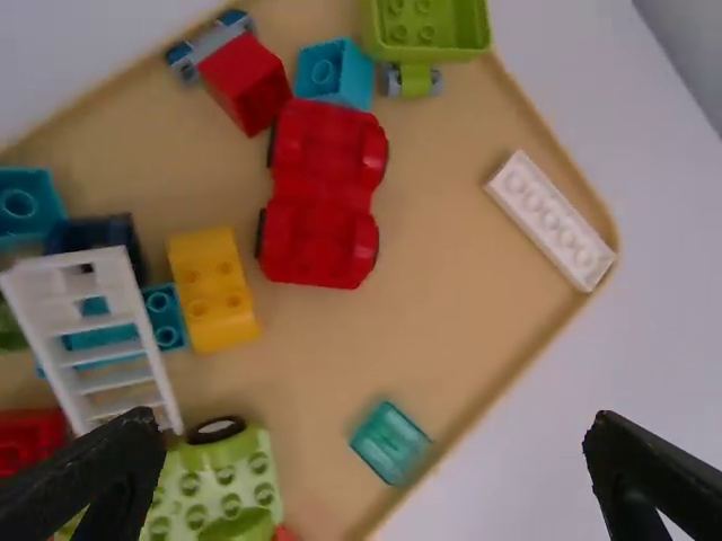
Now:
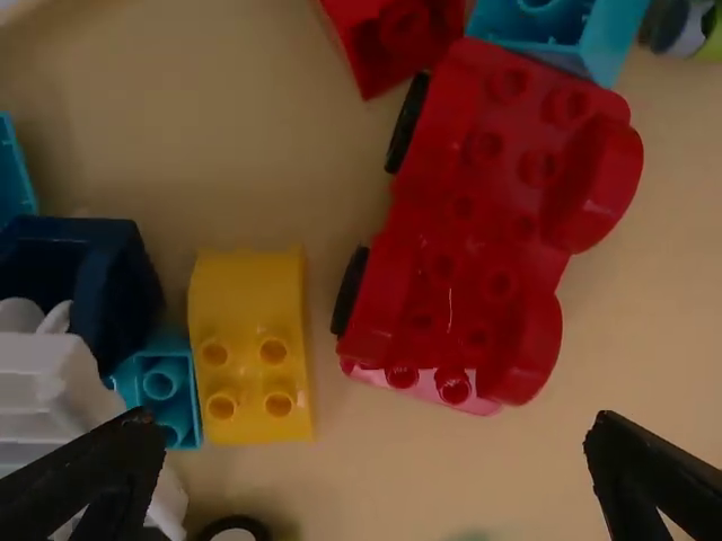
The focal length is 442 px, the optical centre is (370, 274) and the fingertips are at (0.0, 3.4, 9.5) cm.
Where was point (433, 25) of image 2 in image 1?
[277, 95]
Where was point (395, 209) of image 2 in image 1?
[275, 183]
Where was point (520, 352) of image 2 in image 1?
[357, 238]
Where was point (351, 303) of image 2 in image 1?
[261, 238]
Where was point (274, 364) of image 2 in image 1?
[228, 275]
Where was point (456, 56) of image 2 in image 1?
[290, 106]
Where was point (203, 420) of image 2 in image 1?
[187, 323]
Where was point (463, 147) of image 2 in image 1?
[302, 147]
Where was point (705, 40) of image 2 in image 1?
[400, 86]
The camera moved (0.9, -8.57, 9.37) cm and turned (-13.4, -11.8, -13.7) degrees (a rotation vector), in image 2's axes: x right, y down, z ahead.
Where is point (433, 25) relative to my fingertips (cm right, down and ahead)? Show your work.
Same point in image 1: (277, 95)
Lens distortion: small
Without the rotation = (277, 95) rotated by (13.4, 11.8, 13.7) degrees = (426, -45)
Shift in y = -45 − 25 = -70 px
Pixels from centre = -45 − 274 = -319 px
Depth = (focal length × move down − pixels from centre × move ahead) ÷ shift = (442 × (-8.57) − (-319) × 9.37) ÷ (-70) = (-3787.94 − (-2989.03)) ÷ (-70) = -798.91 ÷ (-70) = 11.4 cm
Right of the camera = (x − centre x) × depth ÷ focal length = (433 − 370) × 11.4 ÷ 442 = 1.6 cm
Down from the camera = (y − centre y) × depth ÷ focal length = (25 − 274) × 11.4 ÷ 442 = -6.4 cm
Offset = (right, down, depth) − fingertips = (1.6, -6.4, 11.4) − (0.0, 3.4, 9.5) = (1.6, -9.8, 1.9) cm
Between the fingers? no
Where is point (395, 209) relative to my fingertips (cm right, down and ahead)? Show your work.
Same point in image 1: (275, 183)
Lens distortion: small
Without the rotation = (275, 183) rotated by (13.4, 11.8, 13.7) degrees = (402, 60)
Shift in y = 60 − 209 = -149 px
Pixels from centre = 60 − 274 = -214 px
Depth = (focal length × move down − pixels from centre × move ahead) ÷ shift = (442 × (-8.57) − (-214) × 9.37) ÷ (-149) = (-3787.94 − (-2005.18)) ÷ (-149) = -1782.76 ÷ (-149) = 12.0 cm
Right of the camera = (x − centre x) × depth ÷ focal length = (395 − 370) × 12.0 ÷ 442 = 0.7 cm
Down from the camera = (y − centre y) × depth ÷ focal length = (209 − 274) × 12.0 ÷ 442 = -1.8 cm
Offset = (right, down, depth) − fingertips = (0.7, -1.8, 12.0) − (0.0, 3.4, 9.5) = (0.7, -5.2, 2.5) cm
Between the fingers? no
